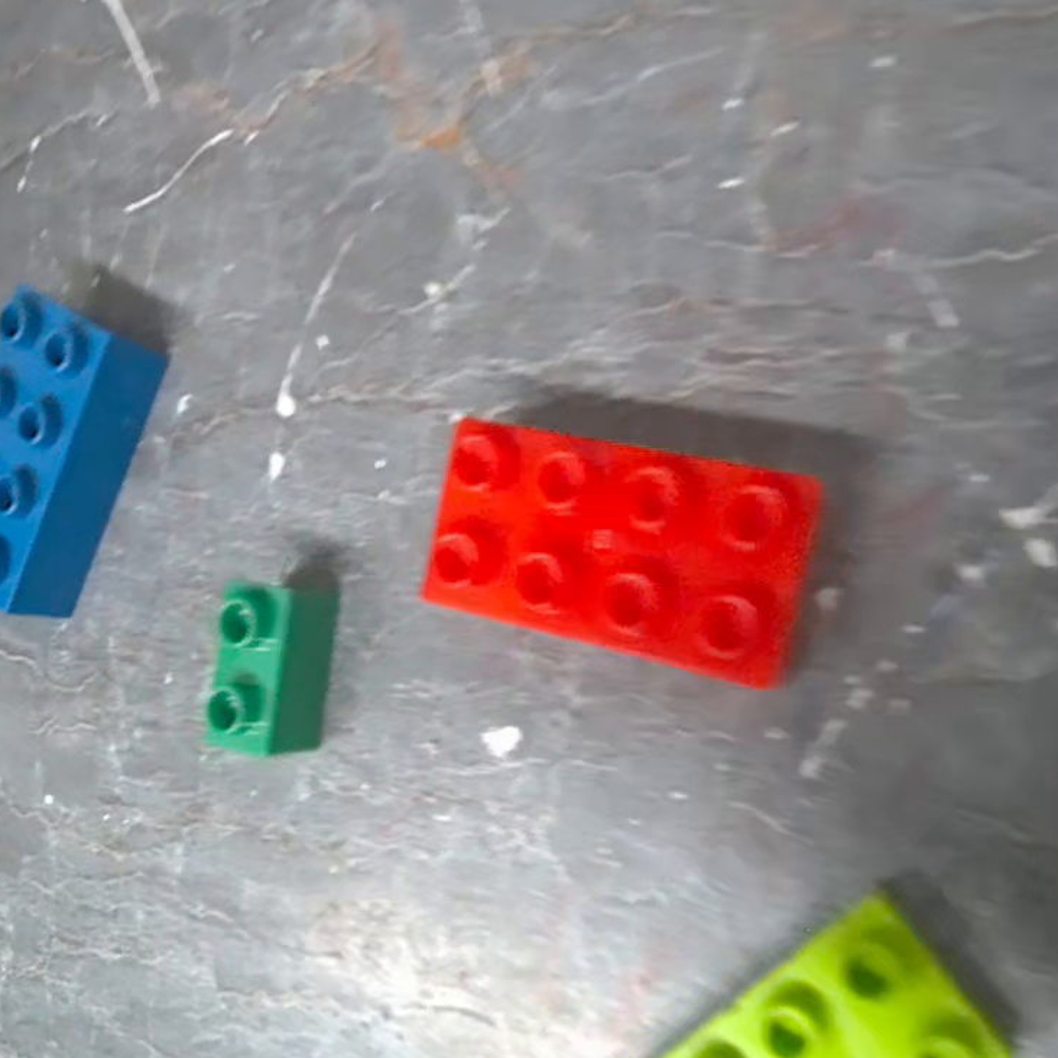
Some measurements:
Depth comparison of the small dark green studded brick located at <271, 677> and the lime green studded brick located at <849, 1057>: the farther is the small dark green studded brick.
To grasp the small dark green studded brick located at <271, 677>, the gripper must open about 2.1 cm.
